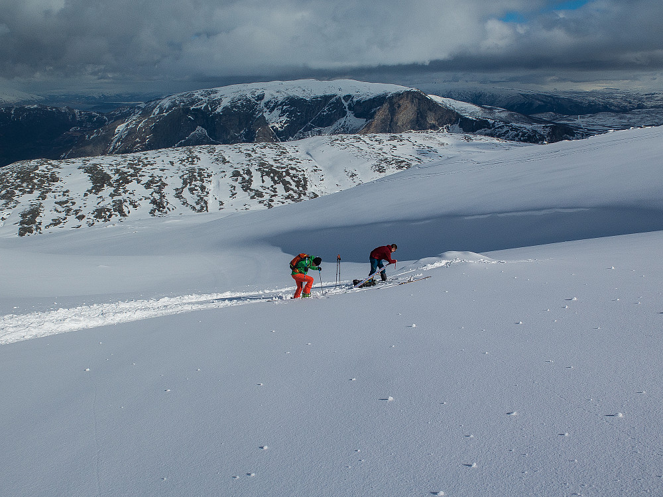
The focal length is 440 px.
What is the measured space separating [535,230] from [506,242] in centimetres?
147

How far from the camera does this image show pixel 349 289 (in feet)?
40.7

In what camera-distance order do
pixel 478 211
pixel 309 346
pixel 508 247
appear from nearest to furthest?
pixel 309 346
pixel 508 247
pixel 478 211

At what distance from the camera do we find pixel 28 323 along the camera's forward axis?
9.75 meters

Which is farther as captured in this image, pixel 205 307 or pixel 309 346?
pixel 205 307

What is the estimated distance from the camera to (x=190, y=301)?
12.3 meters

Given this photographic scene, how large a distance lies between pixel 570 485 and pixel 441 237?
63.5 feet

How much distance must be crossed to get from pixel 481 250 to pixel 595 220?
16.4 feet

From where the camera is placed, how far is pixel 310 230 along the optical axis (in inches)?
1064

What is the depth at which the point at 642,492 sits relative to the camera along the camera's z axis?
2.78 m

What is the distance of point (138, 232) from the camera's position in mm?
37969

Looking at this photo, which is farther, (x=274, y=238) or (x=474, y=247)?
(x=274, y=238)

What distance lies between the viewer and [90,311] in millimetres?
10992

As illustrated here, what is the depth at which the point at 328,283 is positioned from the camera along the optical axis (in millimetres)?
14656

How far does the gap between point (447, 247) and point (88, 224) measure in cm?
7089

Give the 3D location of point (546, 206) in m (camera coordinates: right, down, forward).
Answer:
(10.45, -2.04, 21.28)

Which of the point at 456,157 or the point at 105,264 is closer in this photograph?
the point at 105,264

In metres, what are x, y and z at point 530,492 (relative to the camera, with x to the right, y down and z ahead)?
(1.32, 1.62, 2.92)

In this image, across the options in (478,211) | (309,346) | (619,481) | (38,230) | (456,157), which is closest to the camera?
(619,481)

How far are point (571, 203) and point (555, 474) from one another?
20.7 meters

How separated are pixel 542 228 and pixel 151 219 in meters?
42.2

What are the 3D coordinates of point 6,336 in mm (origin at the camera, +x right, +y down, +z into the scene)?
(-6509, 1775, 8789)

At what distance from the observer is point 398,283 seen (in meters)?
11.5
